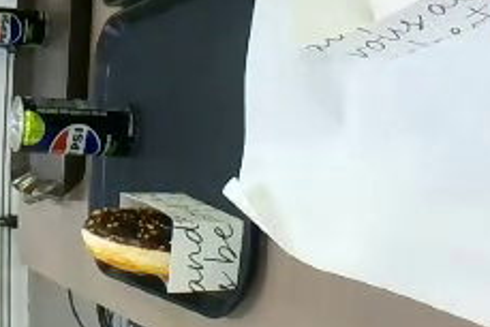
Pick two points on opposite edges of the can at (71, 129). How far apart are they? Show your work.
Physical size ≈ 4.9 cm
Opposite edges: (70, 153), (73, 102)
Size in pixels = √((73 - 70)² + (153 - 102)²) = 51 px
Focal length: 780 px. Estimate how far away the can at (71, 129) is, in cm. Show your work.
Distance = focal length × physical size / size in pixels = 780 × 4.9 / 51 = 74.9 cm
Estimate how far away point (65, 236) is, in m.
0.932
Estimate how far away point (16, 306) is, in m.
3.809
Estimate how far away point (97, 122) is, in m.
0.725
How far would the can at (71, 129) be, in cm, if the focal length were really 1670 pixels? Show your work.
Distance = focal length × physical size / size in pixels = 1670 × 4.9 / 51 = 160.5 cm
